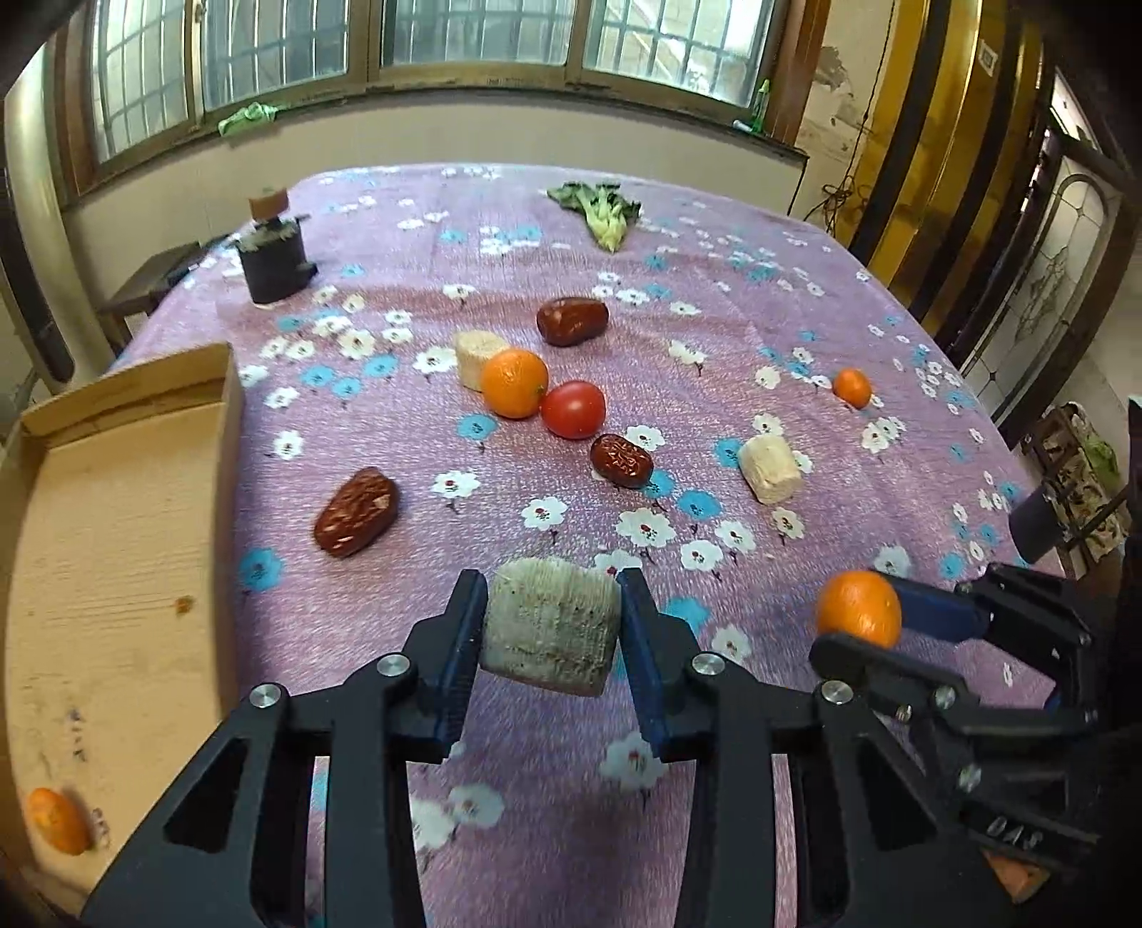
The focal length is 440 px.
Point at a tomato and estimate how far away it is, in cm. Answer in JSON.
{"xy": [573, 408], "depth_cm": 21.6}
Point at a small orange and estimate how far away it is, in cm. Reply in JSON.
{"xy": [854, 388], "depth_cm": 27.3}
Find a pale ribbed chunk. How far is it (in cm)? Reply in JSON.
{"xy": [550, 624], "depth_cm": 9.7}
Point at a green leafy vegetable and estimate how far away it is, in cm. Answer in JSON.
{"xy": [602, 211], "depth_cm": 40.0}
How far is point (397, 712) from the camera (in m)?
0.07
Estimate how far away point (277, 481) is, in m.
0.19
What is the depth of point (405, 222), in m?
0.40
